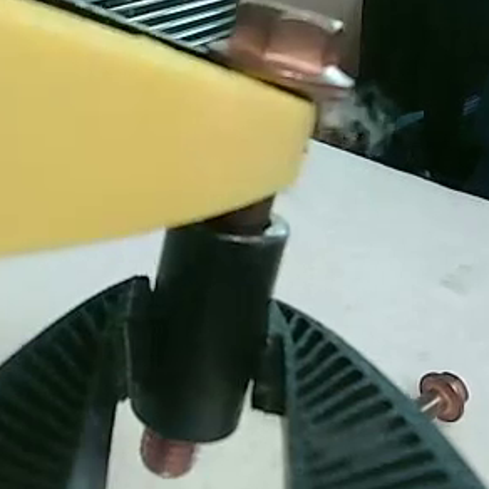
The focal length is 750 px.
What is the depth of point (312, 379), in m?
0.109
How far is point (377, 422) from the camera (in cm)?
10.0
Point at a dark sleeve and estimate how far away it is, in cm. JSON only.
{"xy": [210, 285], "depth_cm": 11.9}
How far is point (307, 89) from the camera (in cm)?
11.2
